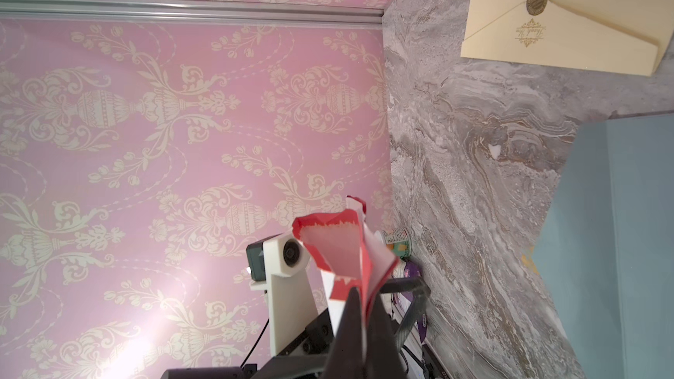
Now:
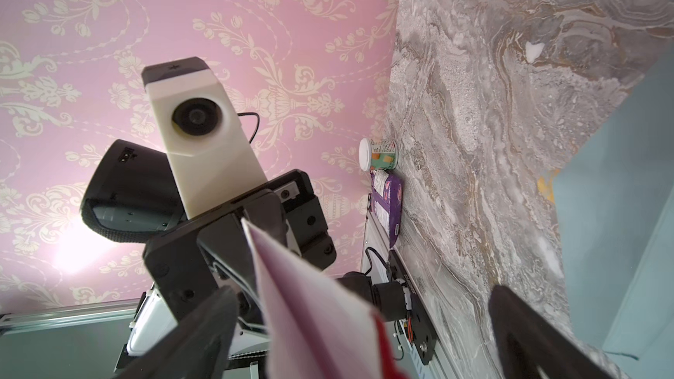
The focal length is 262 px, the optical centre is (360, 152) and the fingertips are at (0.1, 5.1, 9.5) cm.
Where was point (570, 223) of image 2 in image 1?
[556, 292]
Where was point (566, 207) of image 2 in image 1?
[550, 277]
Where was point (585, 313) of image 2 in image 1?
[603, 377]
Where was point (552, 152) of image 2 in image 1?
[531, 228]
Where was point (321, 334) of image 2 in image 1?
out of view
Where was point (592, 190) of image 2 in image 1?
[561, 261]
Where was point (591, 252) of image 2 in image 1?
[581, 314]
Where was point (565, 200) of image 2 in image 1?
[548, 272]
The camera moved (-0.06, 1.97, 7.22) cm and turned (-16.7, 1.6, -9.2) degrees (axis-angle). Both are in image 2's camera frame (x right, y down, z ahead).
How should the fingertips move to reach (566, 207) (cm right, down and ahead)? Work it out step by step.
Match in image 1: (550, 277)
Lens distortion: small
Without the rotation = (550, 277) rotated by (16.7, -1.6, 9.2) degrees = (507, 216)
Shift in x = 507 - 566 = -59 px
Pixels from centre = 507 - 360 = 147 px
Depth = (focal length * move right - pixels from centre * move ahead) / shift = (262 * (-0.06) - 147 * 7.22) / (-59) = (-15.72 - 1061.34) / (-59) = -1077.06 / (-59) = 18.3 cm
Right of the camera: about 14.5 cm
Down from the camera: about 3.6 cm
Offset = (right, down, depth) - fingertips = (14.5, 3.6, 18.3) - (0.1, 5.1, 9.5) = (14.4, -1.5, 8.8) cm
Is that point where the fingertips would close? no
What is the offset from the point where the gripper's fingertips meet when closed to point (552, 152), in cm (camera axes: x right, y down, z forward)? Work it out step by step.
Match in image 1: (531, 228)
Lens distortion: small
Without the rotation = (531, 228) rotated by (16.7, -1.6, 9.2) degrees = (505, 173)
Shift in x = 505 - 552 = -47 px
Pixels from centre = 505 - 360 = 145 px
Depth = (focal length * move right - pixels from centre * move ahead) / shift = (262 * (-0.06) - 145 * 7.22) / (-47) = (-15.72 - 1046.9) / (-47) = -1062.62 / (-47) = 22.6 cm
Right of the camera = (x - centre x) * depth / focal length = (552 - 360) * 22.6 / 262 = 16.6 cm
Down from the camera = (y - centre y) * depth / focal length = (152 - 152) * 22.6 / 262 = 0.0 cm
Offset = (right, down, depth) - fingertips = (16.6, 0.0, 22.6) - (0.1, 5.1, 9.5) = (16.5, -5.1, 13.1) cm
Is that point where the fingertips would close? no
